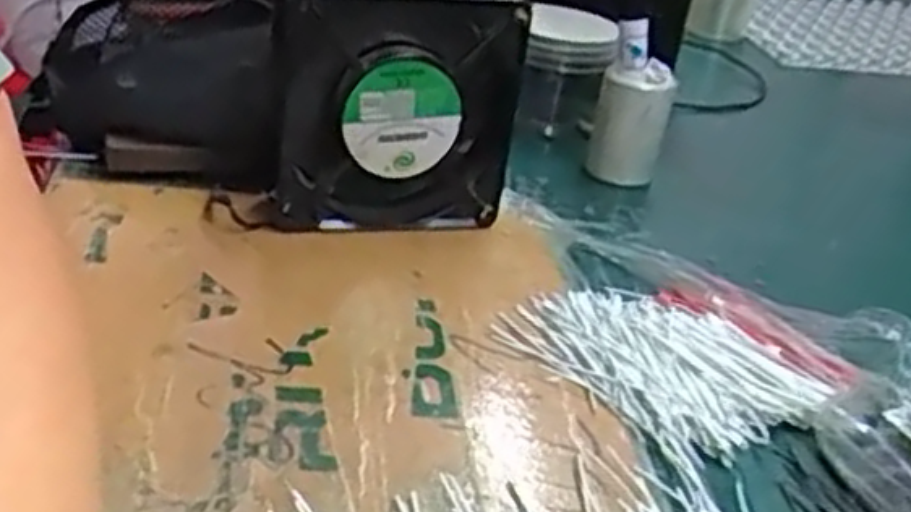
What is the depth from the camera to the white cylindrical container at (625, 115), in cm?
63.6
